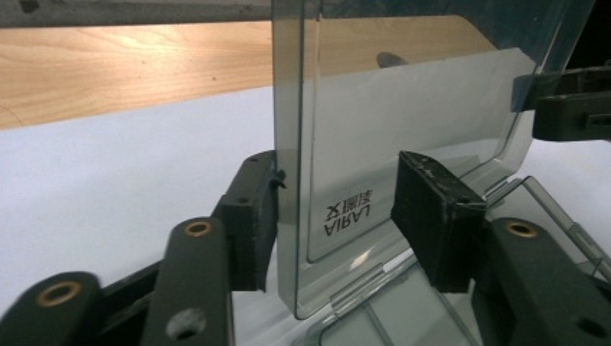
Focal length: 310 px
If you measured straight from the lid seen at (402, 108) to the surface at (389, 247) with a ruler, what would you get? Measure in centimetres. No need to be exact.

7 cm

What's the camera depth reading for the lid seen at (402, 108)? Measure in centimetres. No need to be exact.

13 cm

Distance of the surface at (450, 255) relative to the surface at (421, 85)? Measure in centimetres. No need to be exact.

8 cm

